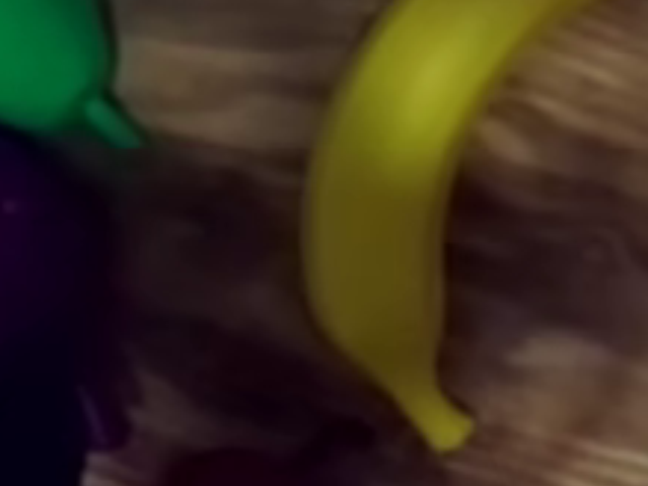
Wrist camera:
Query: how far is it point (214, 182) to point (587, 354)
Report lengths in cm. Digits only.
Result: 10.2
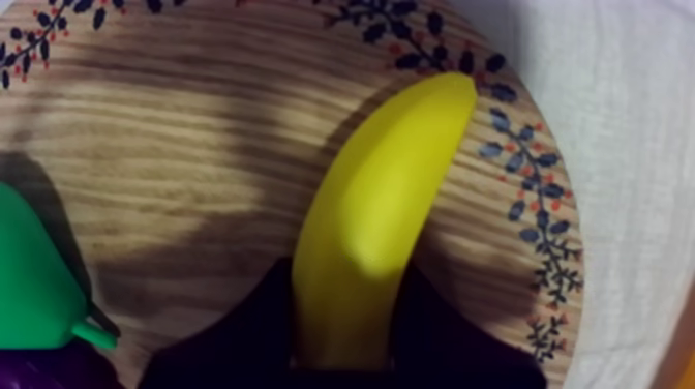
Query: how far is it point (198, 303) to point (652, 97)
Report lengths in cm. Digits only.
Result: 20.0
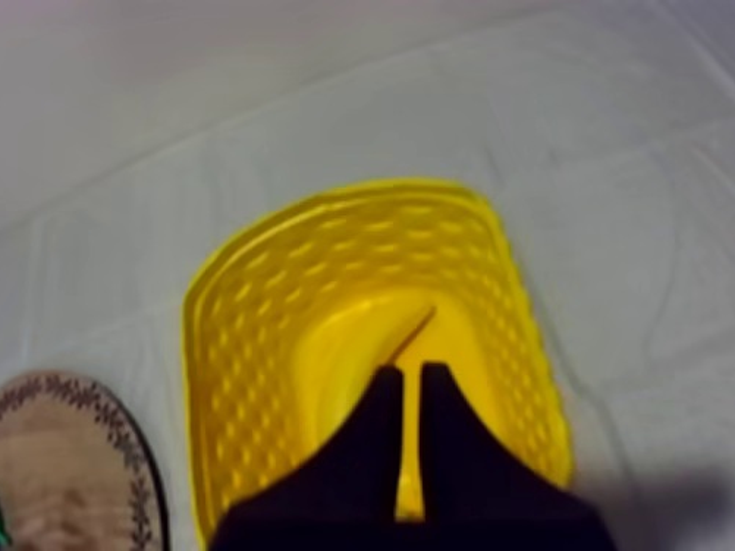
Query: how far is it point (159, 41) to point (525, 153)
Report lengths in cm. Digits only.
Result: 35.0
